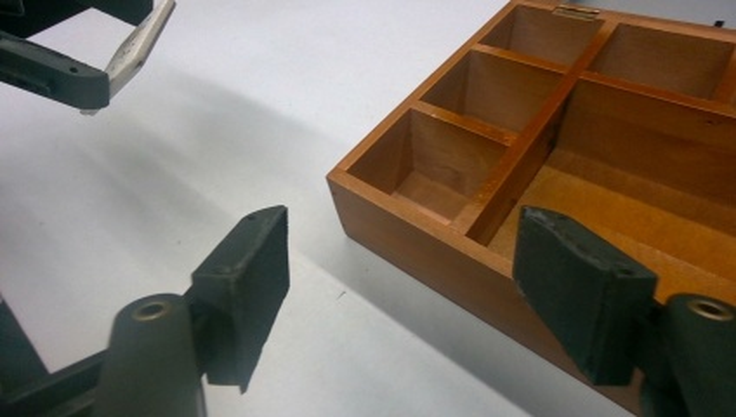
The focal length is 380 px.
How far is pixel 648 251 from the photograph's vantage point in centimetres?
18.6

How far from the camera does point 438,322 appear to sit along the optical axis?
0.181m

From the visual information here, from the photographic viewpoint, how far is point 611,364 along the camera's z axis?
0.070 metres

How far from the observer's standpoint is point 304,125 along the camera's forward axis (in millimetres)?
284

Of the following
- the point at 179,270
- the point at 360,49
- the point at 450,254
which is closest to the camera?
the point at 450,254

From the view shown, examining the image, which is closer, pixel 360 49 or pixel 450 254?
pixel 450 254

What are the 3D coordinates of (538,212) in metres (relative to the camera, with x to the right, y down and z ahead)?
(0.042, 0.001, 0.092)

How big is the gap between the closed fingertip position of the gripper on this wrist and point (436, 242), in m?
0.044

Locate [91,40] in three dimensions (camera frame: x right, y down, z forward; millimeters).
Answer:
(-317, -192, 430)

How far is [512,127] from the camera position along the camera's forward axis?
9.70 inches

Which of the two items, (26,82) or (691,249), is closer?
(26,82)

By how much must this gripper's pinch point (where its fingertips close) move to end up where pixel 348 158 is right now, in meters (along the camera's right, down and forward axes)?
(-0.018, -0.030, 0.070)

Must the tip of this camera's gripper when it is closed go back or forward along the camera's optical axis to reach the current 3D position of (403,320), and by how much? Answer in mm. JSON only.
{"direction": "forward", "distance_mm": 71}

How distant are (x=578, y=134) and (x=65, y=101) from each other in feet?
0.861

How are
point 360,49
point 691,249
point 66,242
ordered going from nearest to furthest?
point 691,249
point 66,242
point 360,49

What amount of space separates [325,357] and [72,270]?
174 mm

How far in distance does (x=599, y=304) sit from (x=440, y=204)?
153 mm

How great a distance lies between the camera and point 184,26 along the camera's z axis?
41.9 centimetres

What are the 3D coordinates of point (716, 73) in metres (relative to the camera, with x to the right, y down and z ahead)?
(0.195, -0.075, 0.210)

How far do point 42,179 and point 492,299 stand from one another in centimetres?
33.7

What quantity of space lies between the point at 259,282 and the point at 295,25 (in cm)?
36.9

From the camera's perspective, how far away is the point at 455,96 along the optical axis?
23.9 centimetres

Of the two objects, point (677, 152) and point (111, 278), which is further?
point (111, 278)

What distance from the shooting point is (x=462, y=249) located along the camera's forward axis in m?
0.144

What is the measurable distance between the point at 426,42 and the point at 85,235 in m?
0.300

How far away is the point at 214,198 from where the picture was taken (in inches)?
9.87

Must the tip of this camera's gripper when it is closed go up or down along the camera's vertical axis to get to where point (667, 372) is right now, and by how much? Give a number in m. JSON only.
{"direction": "down", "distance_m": 0.020}
